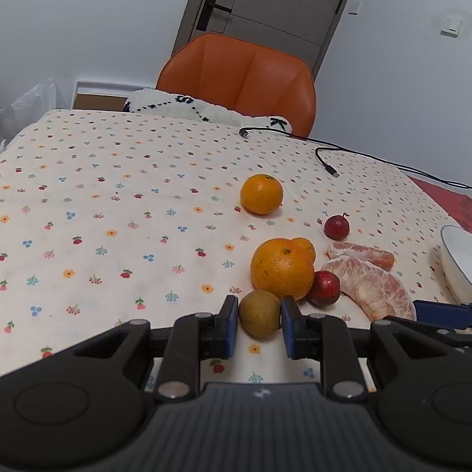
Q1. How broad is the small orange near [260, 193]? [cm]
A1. The real width of the small orange near [260, 193] is roughly 3.8 centimeters.

